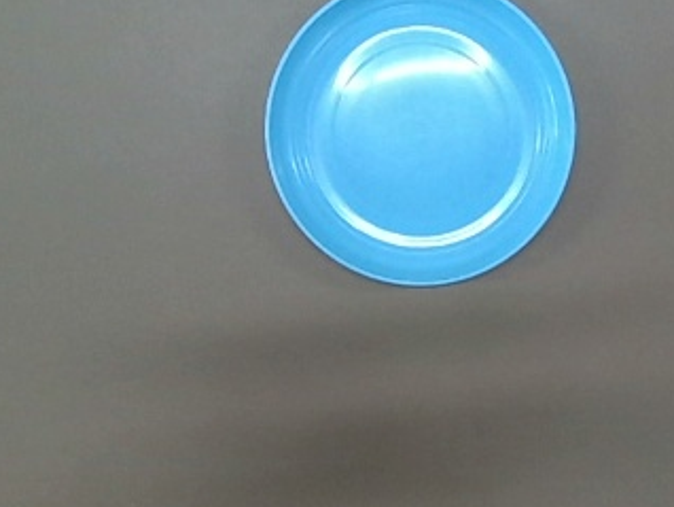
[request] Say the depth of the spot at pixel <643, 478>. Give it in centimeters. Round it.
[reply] It's 57 centimeters away.
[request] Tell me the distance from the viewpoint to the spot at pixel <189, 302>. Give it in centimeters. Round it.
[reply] 57 centimeters or so.
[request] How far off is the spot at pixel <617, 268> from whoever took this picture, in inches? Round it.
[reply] It's 22 inches away.
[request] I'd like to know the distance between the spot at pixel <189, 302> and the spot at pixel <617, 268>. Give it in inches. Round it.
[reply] Approximately 12 inches.
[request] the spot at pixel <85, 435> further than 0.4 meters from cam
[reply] Yes
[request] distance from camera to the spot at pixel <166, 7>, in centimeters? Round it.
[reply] It's about 55 centimeters away.
